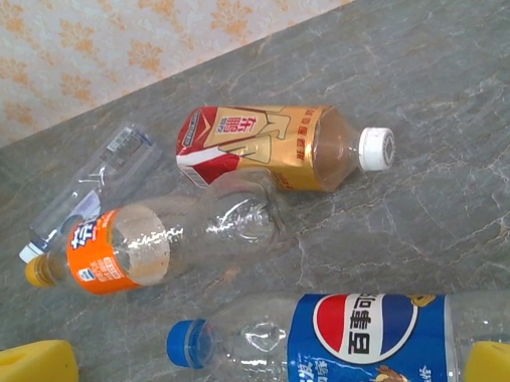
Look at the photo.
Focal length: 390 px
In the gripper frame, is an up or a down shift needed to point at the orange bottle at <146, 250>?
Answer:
down
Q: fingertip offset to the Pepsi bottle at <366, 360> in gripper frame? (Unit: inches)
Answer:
right: 1.8 inches; down: 2.7 inches; forward: 2.6 inches
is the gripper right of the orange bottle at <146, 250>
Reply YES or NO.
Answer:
YES
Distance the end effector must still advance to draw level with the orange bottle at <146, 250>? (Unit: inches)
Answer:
7.2 inches
